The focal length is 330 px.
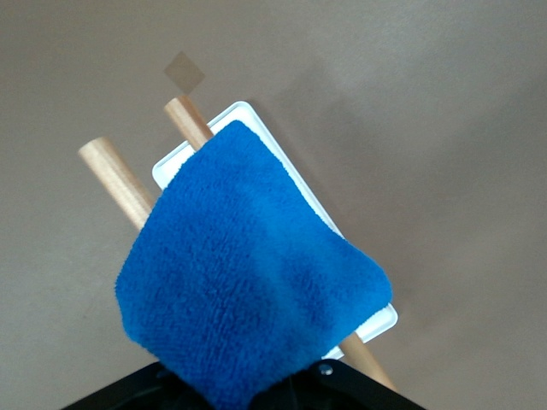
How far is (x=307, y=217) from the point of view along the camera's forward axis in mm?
128

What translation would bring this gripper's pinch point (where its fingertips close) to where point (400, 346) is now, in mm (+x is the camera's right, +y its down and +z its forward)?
(127, 67, 145)

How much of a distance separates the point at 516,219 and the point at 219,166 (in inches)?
10.90

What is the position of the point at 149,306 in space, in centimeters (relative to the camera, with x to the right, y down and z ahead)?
(-4.0, 3.1, 10.4)

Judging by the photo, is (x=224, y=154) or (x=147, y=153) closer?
(x=224, y=154)

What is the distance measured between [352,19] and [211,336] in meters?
0.268

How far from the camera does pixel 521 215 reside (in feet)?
0.929

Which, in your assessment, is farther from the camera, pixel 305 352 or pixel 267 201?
pixel 267 201

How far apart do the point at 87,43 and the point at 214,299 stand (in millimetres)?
286

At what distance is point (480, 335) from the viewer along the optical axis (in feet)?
0.993

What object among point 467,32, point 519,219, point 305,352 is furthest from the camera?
point 519,219

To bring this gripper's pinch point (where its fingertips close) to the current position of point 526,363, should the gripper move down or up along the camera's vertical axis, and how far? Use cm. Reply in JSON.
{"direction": "down", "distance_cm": 8.1}

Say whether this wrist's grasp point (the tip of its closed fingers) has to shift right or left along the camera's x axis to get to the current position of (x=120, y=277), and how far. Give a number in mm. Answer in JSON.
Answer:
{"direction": "left", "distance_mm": 41}

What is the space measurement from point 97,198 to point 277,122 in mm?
180

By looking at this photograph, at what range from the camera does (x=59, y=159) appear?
0.302 meters

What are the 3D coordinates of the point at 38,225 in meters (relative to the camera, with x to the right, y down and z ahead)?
(-0.226, 0.016, 0.313)

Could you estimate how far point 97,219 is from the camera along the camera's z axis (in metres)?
0.309

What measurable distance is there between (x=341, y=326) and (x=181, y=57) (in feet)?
0.854

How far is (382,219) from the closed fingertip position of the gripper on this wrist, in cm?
17.2

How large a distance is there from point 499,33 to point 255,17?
0.645 feet

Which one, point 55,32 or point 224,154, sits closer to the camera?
point 224,154

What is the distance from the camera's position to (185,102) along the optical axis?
0.586ft

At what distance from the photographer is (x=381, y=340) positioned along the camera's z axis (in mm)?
310

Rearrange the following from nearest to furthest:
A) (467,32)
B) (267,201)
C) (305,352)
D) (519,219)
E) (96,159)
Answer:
(305,352), (267,201), (96,159), (467,32), (519,219)

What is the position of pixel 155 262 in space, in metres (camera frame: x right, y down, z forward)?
(-0.041, 0.018, 0.111)

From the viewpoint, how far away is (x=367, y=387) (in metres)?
0.100

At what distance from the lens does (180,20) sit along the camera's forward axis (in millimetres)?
276
